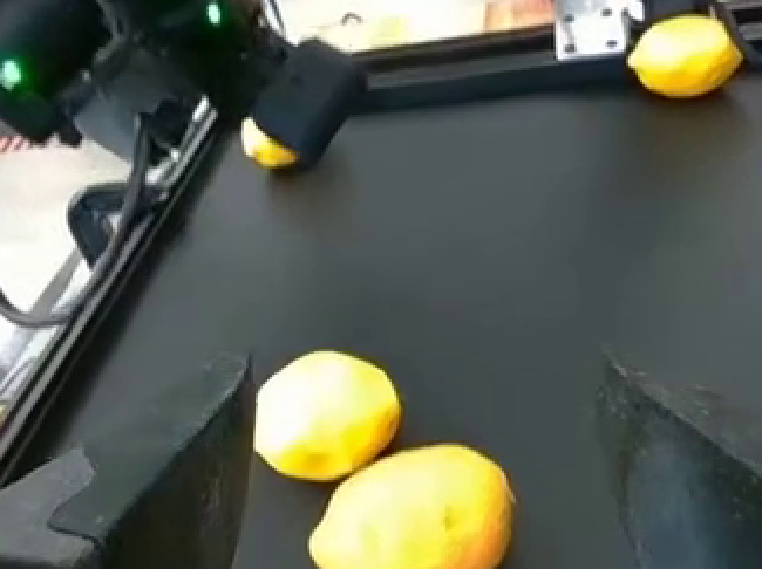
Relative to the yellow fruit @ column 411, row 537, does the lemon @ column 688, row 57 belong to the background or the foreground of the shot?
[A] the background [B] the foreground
[A]
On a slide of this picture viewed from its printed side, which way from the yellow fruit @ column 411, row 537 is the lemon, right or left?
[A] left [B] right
[B]
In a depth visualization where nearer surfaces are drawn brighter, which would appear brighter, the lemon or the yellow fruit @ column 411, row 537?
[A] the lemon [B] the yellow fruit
[B]
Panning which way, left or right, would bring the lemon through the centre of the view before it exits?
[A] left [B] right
[B]
